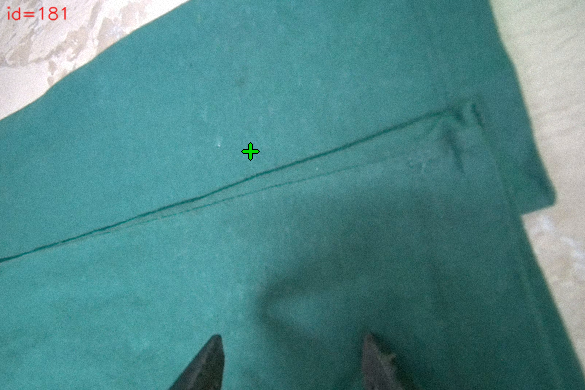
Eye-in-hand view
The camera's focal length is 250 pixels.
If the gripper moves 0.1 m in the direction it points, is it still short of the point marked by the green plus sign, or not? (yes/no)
no
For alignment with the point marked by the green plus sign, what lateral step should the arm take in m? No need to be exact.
left 0.02 m
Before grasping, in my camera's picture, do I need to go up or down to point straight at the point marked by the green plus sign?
up
